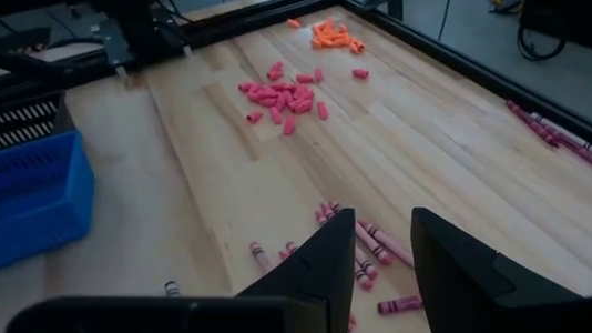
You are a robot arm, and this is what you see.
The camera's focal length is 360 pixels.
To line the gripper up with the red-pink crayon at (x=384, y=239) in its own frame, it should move 0.7 in right and 4.9 in down.
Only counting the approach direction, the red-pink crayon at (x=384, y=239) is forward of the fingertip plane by 7.0 in.
